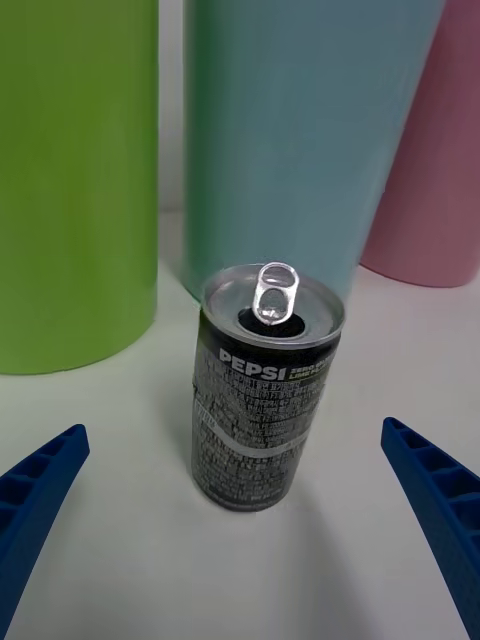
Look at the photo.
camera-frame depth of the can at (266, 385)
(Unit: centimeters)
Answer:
About 13.0 cm.
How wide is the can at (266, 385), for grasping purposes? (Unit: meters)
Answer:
About 0.050 m.
